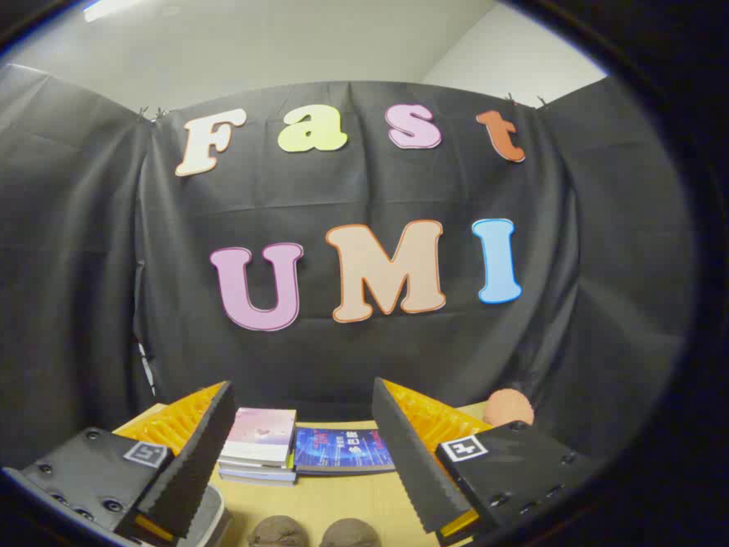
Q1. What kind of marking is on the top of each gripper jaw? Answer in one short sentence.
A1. Each jaw has a small square black-and-white tag on it.

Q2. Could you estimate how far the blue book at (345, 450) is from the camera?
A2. It's 18 inches away.

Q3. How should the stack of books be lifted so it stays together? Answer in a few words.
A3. Support it from below, keeping it level.

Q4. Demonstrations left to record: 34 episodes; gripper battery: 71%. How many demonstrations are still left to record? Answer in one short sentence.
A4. There are 34 episodes left to record.

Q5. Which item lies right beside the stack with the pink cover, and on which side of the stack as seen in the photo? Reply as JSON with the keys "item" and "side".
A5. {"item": "blue book", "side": "right"}

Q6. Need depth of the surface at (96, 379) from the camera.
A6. Approximately 18 inches.

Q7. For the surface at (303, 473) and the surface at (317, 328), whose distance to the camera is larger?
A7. The surface at (317, 328), I'd say.

